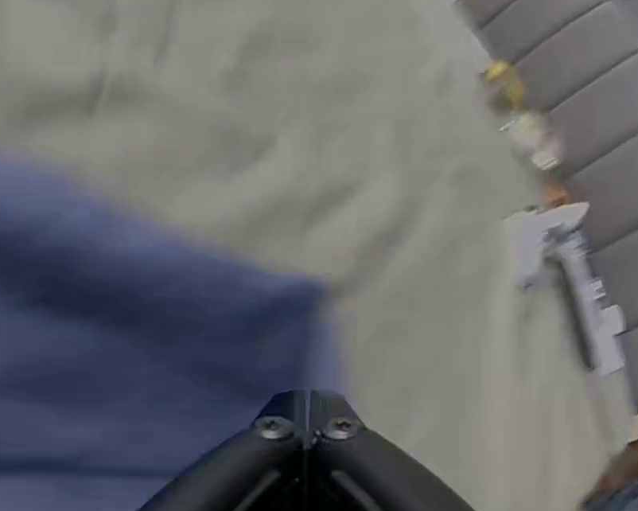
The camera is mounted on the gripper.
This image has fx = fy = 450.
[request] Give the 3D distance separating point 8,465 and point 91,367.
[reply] It comes to 4.1 cm.
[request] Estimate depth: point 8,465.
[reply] It's about 10.0 cm away.
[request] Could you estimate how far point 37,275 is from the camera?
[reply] 12.0 cm from the camera.
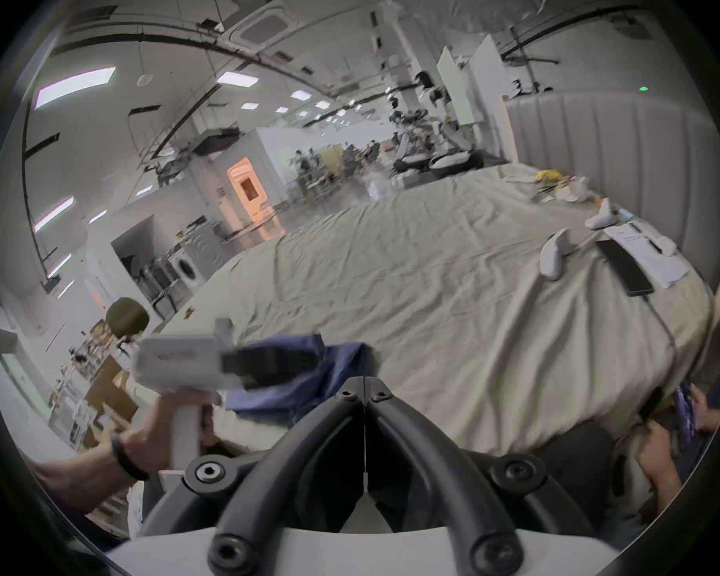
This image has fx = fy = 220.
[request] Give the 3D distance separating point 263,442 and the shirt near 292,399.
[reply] It comes to 9.7 cm.
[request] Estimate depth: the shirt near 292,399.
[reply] It's about 29.1 cm away.
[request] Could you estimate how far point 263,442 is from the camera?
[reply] 27.5 cm from the camera.
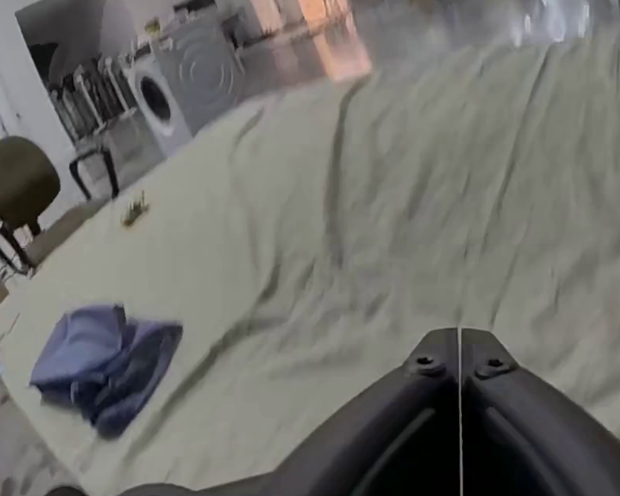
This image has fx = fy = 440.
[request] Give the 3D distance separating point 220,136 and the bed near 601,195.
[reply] It comes to 108.3 cm.
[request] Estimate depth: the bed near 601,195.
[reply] It's about 40.3 cm away.
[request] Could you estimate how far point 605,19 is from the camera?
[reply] 212.7 cm from the camera.
